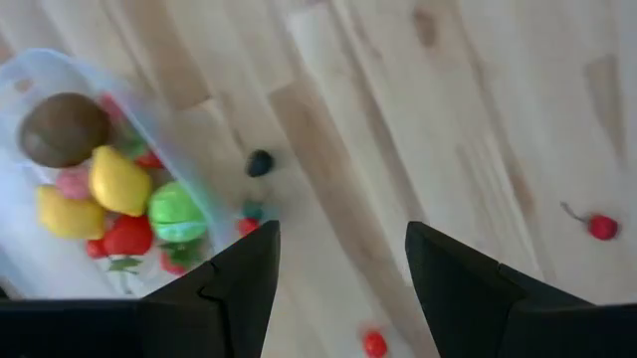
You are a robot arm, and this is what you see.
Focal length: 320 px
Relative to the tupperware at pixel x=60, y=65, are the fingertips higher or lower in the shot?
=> Lower
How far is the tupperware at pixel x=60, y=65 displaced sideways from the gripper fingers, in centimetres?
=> Left by 23.7cm
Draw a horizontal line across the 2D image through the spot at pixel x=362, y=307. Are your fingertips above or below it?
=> Above
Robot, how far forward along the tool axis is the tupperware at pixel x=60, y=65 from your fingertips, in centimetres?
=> 19.7cm
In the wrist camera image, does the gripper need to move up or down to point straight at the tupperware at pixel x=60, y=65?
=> Up
